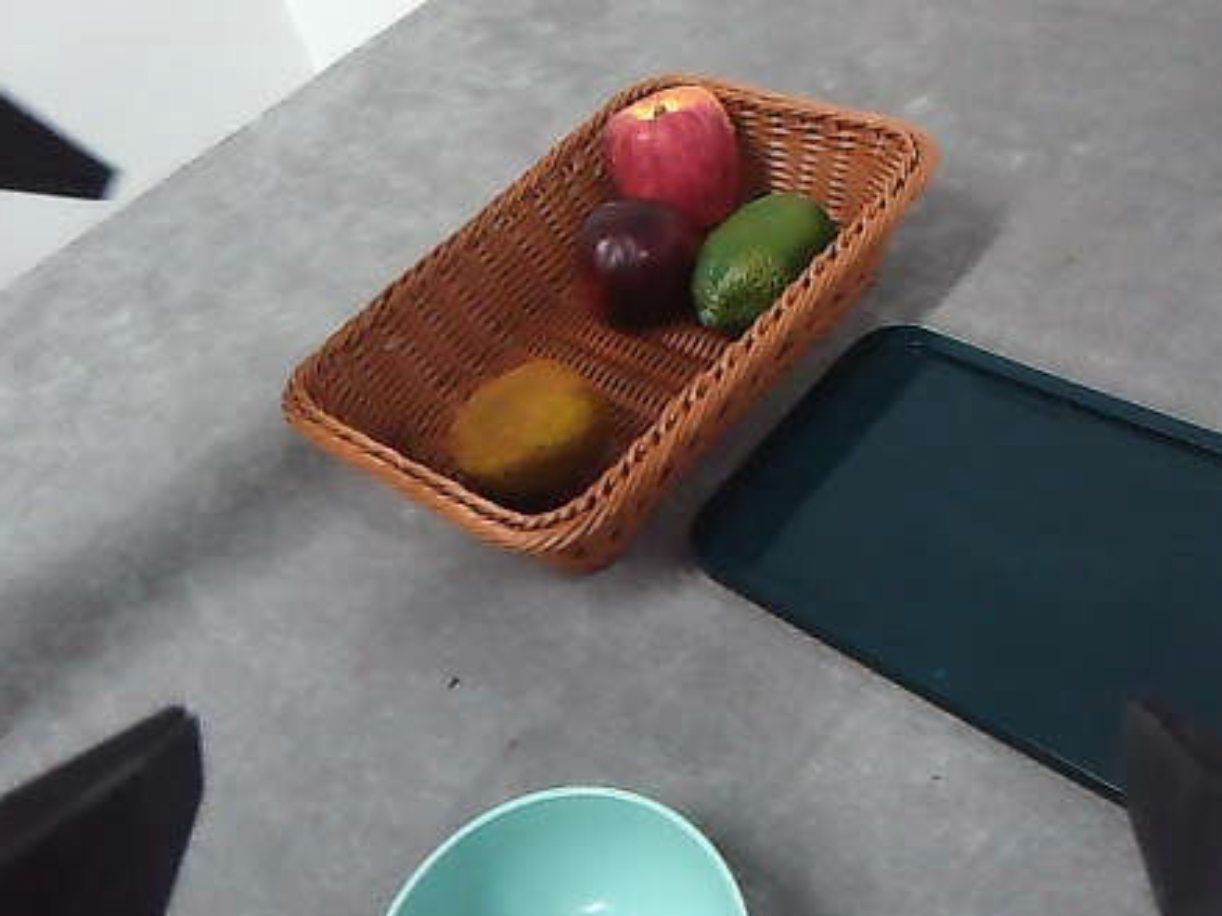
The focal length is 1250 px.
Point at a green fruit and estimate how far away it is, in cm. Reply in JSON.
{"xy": [755, 260], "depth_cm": 56.4}
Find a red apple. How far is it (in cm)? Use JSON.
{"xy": [680, 143], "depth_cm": 61.6}
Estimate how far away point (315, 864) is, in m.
0.473
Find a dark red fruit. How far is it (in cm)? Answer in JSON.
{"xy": [638, 251], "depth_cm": 58.2}
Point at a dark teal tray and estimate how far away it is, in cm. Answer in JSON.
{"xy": [1084, 561], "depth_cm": 48.5}
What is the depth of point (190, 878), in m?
0.480
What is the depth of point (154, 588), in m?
0.589
